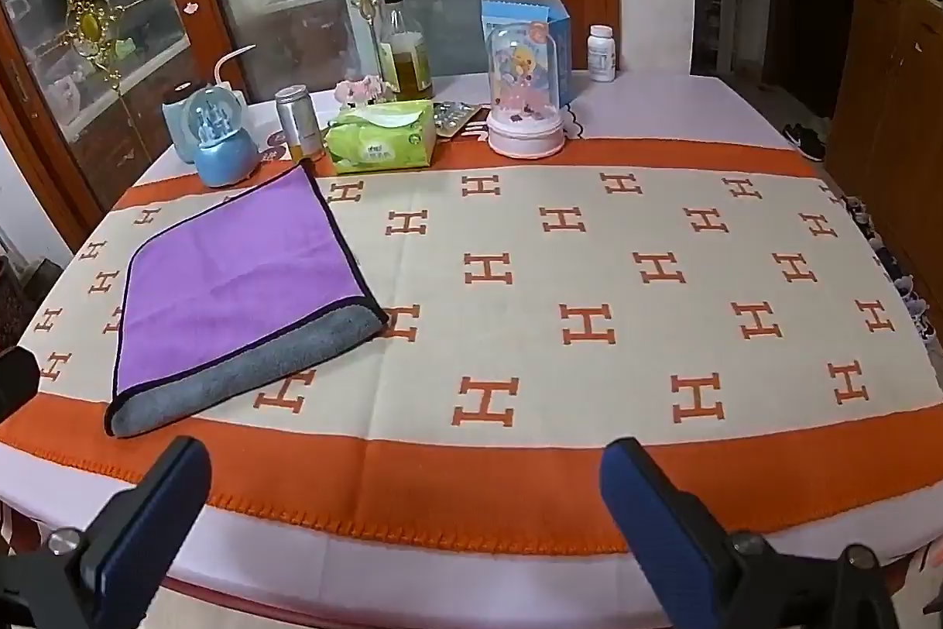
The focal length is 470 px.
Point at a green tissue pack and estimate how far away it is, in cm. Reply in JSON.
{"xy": [384, 135], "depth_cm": 58.3}
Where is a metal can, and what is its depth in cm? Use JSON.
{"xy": [293, 100], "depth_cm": 62.0}
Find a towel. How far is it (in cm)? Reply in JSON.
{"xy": [250, 292], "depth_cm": 49.4}
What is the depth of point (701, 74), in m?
0.789
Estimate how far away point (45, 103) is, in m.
1.010
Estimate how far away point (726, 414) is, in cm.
30.7
